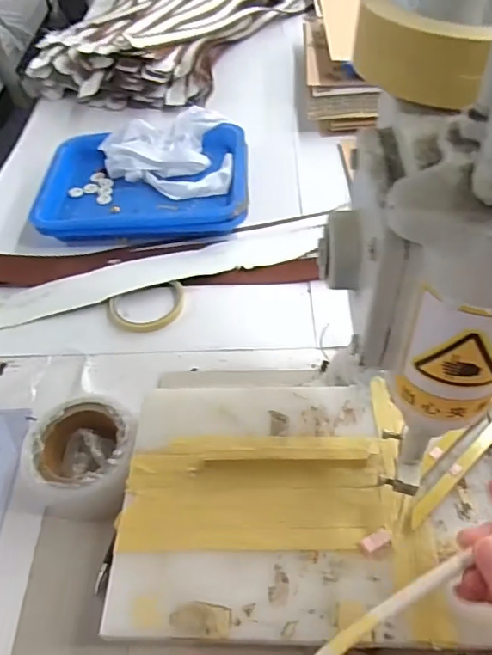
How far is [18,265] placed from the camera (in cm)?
67.2

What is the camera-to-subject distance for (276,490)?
41.4cm

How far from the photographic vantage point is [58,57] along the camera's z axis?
0.88 meters

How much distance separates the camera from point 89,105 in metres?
0.91

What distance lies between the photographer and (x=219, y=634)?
35.0 centimetres

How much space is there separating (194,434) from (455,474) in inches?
8.27

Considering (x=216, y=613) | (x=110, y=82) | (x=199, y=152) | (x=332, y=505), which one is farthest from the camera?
(x=110, y=82)

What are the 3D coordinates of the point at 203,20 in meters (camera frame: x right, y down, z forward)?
(-0.083, -0.601, 1.023)

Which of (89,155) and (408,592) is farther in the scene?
(89,155)

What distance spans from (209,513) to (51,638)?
0.15 meters

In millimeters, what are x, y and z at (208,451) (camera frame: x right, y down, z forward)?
(-31, 102, 430)

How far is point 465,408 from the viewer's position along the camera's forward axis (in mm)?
268

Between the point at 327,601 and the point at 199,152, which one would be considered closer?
the point at 327,601

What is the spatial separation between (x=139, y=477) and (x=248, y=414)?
4.10 inches

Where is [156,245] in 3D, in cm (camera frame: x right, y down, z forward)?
(-11.4, -10.6, 67.3)

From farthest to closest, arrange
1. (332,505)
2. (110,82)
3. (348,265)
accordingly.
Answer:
1. (110,82)
2. (332,505)
3. (348,265)

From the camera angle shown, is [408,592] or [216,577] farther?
[216,577]

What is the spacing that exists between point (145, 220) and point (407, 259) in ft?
1.71

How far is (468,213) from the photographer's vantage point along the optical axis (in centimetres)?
19.3

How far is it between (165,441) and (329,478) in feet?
0.46

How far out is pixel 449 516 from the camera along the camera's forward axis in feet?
1.27

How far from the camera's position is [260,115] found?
2.866 feet

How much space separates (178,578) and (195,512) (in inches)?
2.04
